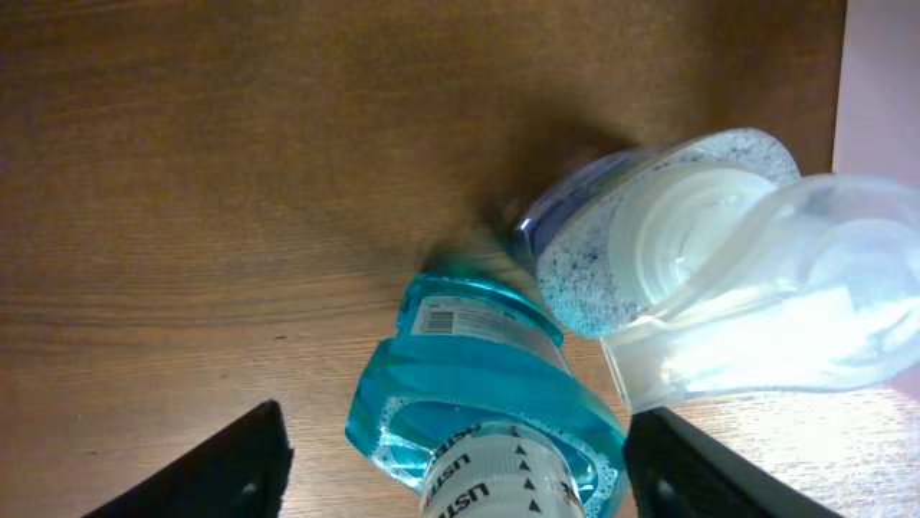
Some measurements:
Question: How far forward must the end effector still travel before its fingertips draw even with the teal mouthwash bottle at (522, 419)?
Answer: about 18 mm

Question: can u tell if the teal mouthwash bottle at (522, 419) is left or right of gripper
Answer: right

